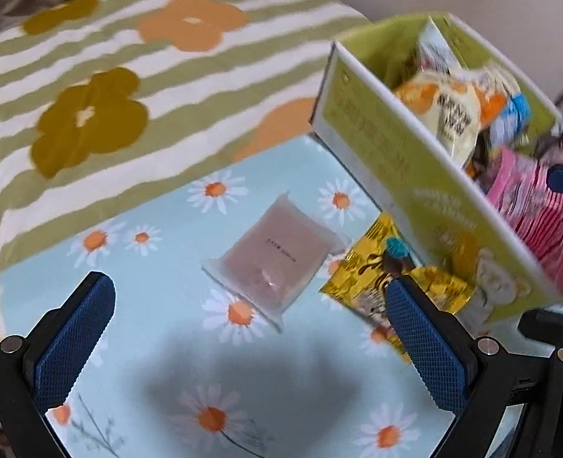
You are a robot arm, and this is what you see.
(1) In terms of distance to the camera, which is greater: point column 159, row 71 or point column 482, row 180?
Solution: point column 159, row 71
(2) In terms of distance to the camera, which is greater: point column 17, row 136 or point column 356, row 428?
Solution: point column 17, row 136
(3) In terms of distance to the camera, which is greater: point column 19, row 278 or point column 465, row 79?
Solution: point column 465, row 79
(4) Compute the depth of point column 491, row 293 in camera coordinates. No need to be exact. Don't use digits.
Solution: twenty-six centimetres
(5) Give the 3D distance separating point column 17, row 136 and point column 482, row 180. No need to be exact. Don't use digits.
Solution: eighty-four centimetres
